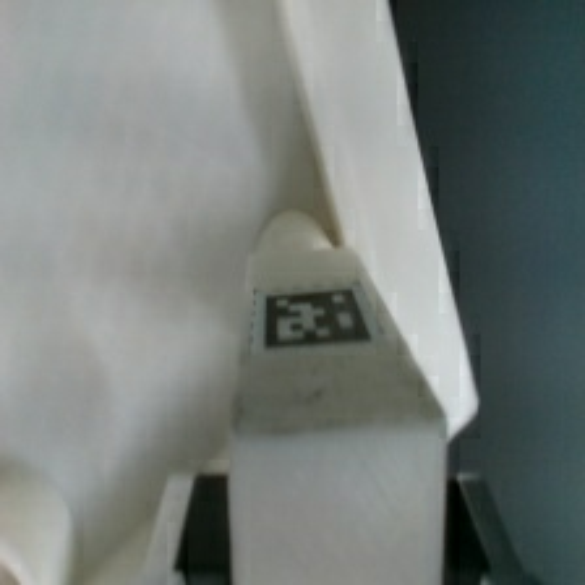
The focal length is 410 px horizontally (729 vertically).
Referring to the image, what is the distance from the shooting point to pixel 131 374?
0.153 m

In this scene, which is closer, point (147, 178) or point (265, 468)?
point (265, 468)

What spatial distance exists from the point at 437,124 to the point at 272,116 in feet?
0.200

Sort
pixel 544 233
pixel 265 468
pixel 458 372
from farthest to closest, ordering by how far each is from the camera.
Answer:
pixel 544 233 > pixel 458 372 > pixel 265 468

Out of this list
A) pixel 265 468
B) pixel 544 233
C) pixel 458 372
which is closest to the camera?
pixel 265 468

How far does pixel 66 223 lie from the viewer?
0.143 meters

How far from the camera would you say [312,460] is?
0.202ft

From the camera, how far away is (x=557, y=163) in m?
0.159

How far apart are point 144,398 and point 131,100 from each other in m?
0.061

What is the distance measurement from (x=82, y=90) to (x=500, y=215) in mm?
153

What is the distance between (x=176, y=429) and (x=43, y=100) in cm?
7.8

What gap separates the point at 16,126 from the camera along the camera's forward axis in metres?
0.137

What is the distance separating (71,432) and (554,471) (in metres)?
0.197

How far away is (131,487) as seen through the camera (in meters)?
0.158

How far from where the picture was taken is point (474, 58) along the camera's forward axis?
151mm

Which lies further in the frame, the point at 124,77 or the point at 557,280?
the point at 557,280

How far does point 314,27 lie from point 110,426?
0.359ft

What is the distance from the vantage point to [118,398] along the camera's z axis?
15.3 cm

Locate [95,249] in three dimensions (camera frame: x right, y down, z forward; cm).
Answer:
(-7.1, -0.8, 14.5)

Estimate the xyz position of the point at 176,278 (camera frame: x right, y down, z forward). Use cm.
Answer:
(-4.4, -0.2, 14.9)

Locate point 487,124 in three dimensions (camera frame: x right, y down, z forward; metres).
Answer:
(0.071, -0.034, 0.155)

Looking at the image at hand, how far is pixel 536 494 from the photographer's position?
17.9 cm
